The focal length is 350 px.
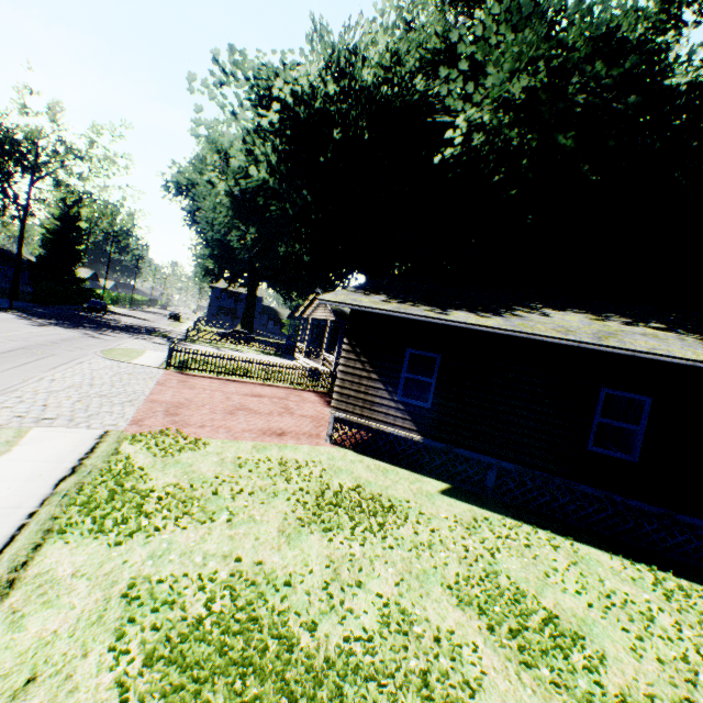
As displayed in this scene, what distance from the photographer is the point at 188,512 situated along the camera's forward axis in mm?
6000

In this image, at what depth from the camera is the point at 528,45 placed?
9.05 metres

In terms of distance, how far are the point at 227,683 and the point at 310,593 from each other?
1.52 meters

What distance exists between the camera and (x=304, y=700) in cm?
343

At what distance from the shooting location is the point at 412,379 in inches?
810

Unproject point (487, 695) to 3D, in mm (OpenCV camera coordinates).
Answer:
(1488, 3777, 3855)

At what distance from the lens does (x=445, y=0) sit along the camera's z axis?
14.8 meters

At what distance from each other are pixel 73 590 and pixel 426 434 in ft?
27.1

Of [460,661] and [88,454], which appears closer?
[460,661]

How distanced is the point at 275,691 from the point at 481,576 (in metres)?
3.92

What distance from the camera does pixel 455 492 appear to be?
9.49 meters

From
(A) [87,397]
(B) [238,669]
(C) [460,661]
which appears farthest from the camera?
(A) [87,397]

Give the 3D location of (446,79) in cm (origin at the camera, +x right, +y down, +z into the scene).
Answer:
(447, -1279, 1653)

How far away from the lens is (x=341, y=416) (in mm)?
11219

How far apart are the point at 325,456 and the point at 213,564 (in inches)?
215

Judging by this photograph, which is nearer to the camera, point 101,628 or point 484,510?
point 101,628

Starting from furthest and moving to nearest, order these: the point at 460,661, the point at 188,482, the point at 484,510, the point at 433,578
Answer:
the point at 484,510, the point at 188,482, the point at 433,578, the point at 460,661

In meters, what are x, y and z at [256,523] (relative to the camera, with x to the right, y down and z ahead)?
(-1.68, 3.04, 6.21)

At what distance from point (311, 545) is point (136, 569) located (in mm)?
2534

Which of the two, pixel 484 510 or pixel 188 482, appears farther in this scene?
pixel 484 510

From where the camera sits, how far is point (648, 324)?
9719 mm

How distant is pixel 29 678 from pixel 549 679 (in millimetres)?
5409

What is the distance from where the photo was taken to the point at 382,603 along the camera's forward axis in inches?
191
